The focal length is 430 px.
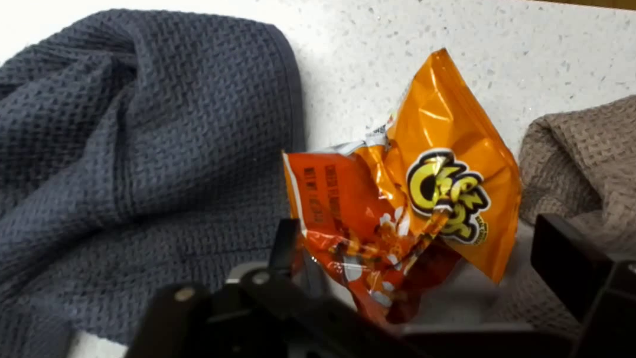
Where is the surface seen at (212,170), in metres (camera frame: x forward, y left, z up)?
(0.196, 0.047, 0.004)

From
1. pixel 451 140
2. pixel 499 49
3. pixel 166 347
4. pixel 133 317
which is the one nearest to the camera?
pixel 166 347

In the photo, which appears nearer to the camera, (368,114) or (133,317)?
(133,317)

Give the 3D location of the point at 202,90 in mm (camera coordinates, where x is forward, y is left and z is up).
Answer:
(199, 52, 40)

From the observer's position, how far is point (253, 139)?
203 millimetres

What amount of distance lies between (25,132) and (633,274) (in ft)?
0.749

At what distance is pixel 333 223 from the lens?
0.656ft

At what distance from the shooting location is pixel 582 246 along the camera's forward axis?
0.128m

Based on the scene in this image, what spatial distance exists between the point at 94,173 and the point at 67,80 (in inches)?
2.23

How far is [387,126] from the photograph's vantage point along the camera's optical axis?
0.211 metres

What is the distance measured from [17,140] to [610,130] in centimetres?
27.1

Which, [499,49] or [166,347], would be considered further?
[499,49]

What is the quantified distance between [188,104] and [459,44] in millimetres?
142

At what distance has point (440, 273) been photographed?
0.706 ft

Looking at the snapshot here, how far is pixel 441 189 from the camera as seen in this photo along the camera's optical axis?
0.179 metres

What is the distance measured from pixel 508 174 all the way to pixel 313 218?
0.294 ft

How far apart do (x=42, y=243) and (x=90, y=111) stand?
0.198ft

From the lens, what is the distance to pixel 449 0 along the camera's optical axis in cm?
22.6

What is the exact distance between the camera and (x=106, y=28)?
0.687 feet

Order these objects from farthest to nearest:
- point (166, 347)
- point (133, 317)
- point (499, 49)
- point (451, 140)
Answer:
point (499, 49), point (133, 317), point (451, 140), point (166, 347)

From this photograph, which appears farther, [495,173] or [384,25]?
[384,25]

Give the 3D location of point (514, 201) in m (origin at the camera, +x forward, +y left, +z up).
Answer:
(0.193, -0.090, -0.010)

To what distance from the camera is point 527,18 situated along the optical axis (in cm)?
22.5
